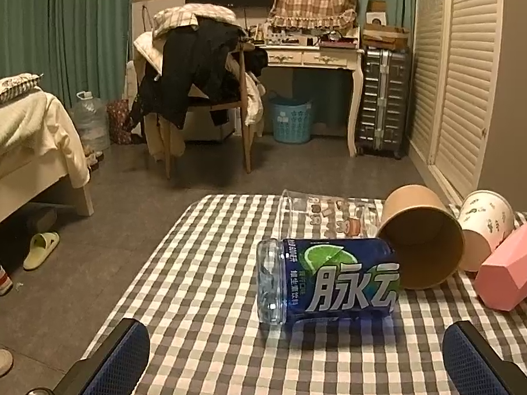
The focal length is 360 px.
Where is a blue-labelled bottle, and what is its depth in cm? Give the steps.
Position in the image: (303, 278)
Opposite edges: (256, 283), (399, 278)
Size in the image = √((399 - 256)² + (283 - 278)²) = 143 px
Physical size ≈ 11.1 cm
Depth = focal length · physical size / size in the image = 360 · 11.1 / 143 = 27.9 cm
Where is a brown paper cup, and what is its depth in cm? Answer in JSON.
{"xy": [423, 233], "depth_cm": 35.9}
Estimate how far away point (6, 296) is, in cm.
95.3
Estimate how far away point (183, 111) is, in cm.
164.5
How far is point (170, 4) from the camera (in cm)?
238.2
